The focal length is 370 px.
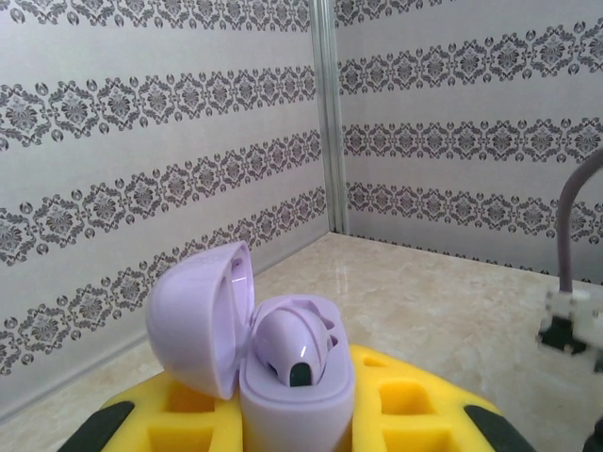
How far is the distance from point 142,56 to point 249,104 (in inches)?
8.17

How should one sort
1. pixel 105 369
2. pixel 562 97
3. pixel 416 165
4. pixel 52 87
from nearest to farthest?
pixel 52 87 → pixel 105 369 → pixel 562 97 → pixel 416 165

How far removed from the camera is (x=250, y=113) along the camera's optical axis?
693 mm

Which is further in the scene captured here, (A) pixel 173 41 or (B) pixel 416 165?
(B) pixel 416 165

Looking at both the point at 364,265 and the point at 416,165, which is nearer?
the point at 364,265

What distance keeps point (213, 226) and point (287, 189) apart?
203 millimetres

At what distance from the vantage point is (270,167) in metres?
0.754

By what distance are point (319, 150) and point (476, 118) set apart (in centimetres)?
33.7

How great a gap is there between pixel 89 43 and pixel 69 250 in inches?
10.77

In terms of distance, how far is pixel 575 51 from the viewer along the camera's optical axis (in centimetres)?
53.5

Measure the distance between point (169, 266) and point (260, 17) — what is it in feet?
1.563

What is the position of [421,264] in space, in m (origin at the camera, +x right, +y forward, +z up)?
(0.233, 0.683, -0.065)

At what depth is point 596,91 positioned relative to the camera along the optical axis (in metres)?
0.534

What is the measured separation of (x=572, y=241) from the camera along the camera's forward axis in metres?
0.618

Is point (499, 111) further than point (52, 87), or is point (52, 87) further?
point (499, 111)

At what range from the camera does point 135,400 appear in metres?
0.062

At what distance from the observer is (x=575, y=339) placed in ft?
0.776

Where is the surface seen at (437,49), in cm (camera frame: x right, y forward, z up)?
(25.4, 65.5, 32.0)

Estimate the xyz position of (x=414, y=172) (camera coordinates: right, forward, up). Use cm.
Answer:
(24.6, 76.7, 11.7)

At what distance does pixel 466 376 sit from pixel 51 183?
560mm

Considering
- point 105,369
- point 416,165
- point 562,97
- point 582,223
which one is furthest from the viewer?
point 416,165

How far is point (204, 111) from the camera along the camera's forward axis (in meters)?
0.621

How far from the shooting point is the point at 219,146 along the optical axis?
0.653 m
